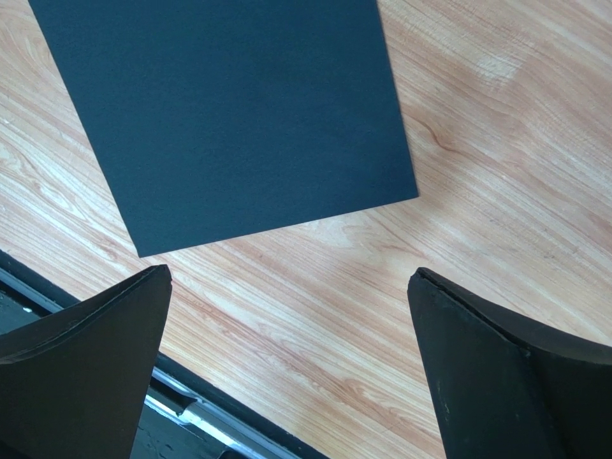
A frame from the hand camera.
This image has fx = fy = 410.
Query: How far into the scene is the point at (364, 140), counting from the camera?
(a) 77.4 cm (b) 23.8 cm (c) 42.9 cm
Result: b
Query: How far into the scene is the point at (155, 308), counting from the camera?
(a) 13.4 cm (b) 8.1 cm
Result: a
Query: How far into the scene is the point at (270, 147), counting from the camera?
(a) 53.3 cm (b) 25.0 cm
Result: b
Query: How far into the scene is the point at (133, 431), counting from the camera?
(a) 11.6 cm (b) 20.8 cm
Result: a
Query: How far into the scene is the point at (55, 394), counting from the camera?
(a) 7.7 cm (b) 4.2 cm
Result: a
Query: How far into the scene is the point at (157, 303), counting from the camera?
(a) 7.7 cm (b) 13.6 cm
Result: b
